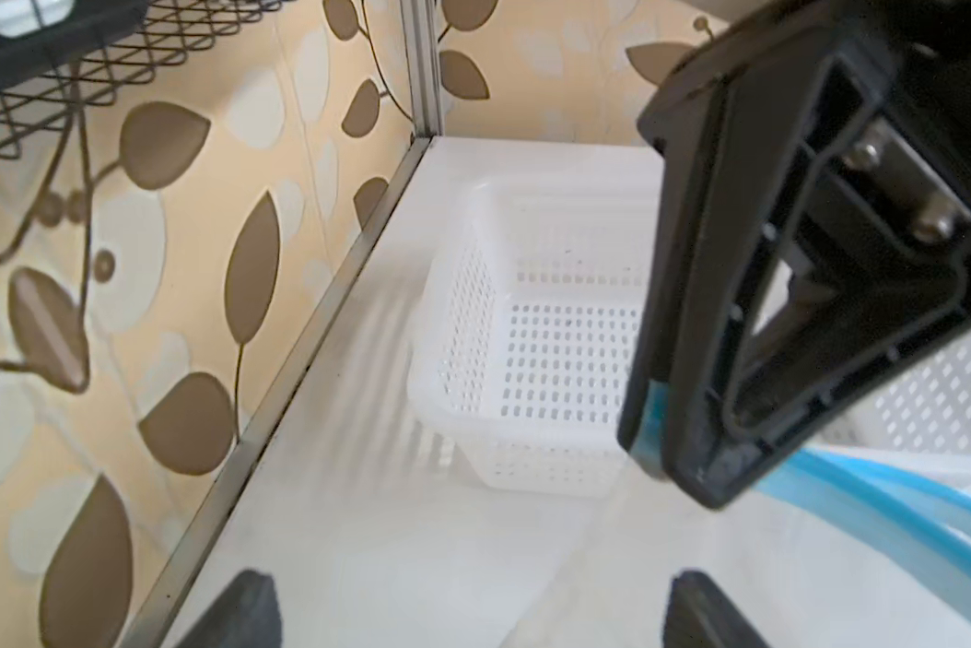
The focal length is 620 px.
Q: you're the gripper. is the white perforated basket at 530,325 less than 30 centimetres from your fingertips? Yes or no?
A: no
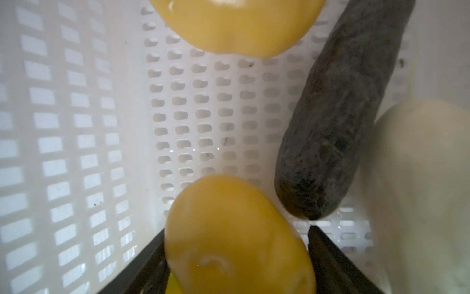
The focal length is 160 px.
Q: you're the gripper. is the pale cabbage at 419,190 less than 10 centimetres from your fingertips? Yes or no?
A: yes
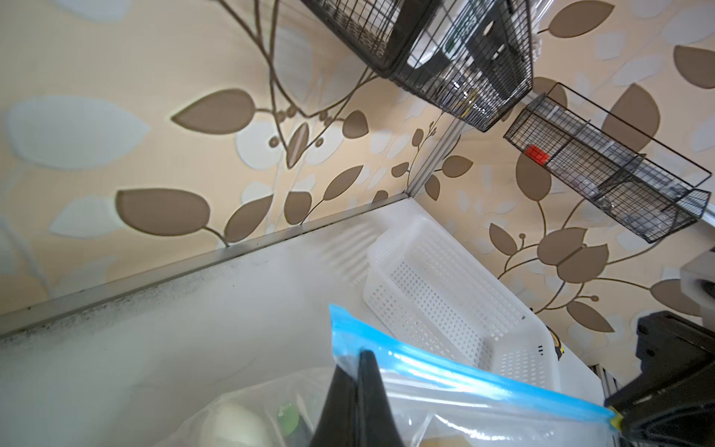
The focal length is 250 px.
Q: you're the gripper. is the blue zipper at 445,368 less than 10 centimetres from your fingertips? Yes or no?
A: yes
